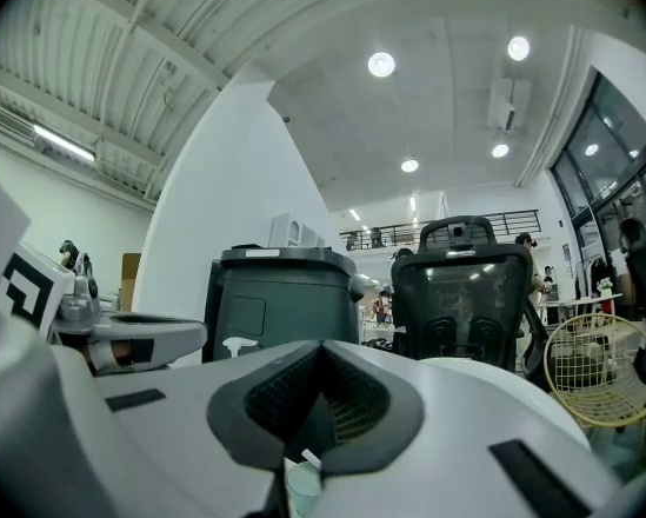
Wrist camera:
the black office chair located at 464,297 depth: 53.1 centimetres
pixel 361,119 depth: 374.2 centimetres
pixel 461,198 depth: 485.0 centimetres
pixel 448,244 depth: 53.7 centimetres
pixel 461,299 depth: 53.7 centimetres
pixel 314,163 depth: 519.2 centimetres
